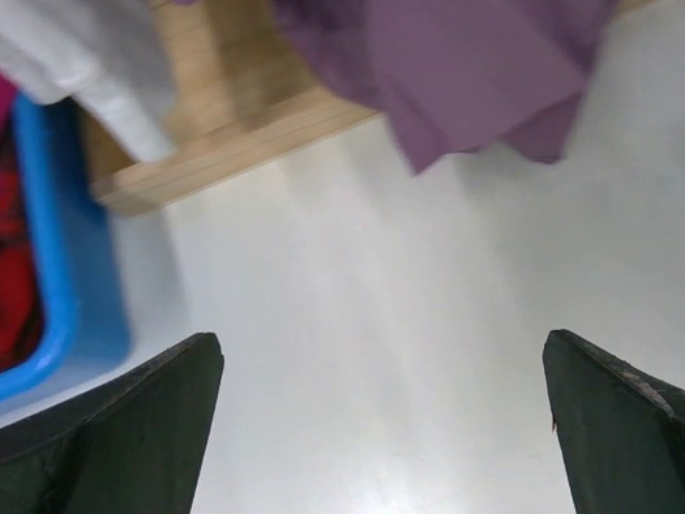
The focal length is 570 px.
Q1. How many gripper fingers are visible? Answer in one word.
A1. two

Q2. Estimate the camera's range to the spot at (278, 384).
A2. 462mm

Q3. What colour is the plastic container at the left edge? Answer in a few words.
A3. blue

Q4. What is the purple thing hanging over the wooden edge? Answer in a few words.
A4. a piece of cloth

